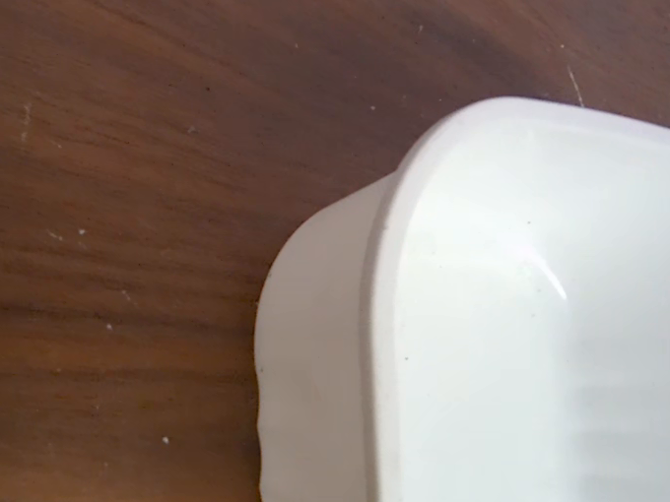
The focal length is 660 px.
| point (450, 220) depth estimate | 9.2 in |
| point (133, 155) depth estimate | 6.7 in |
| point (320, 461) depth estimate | 5.9 in |
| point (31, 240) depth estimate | 5.9 in |
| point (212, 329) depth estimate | 7.0 in |
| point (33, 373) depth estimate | 5.7 in |
